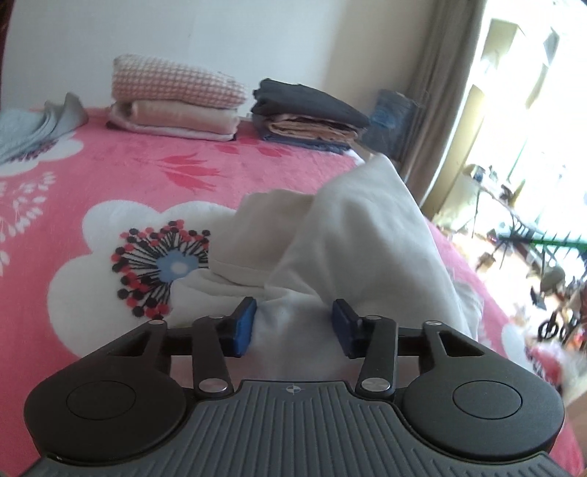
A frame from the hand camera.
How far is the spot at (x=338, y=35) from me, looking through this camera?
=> 122.2 cm.
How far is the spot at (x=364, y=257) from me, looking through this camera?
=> 16.0 cm.
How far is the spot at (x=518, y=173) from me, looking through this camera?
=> 172.0 cm.
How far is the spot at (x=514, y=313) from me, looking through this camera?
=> 131.9 cm.
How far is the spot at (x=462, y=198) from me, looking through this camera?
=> 172.0 cm.
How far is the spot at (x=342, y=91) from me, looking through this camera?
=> 146.0 cm.
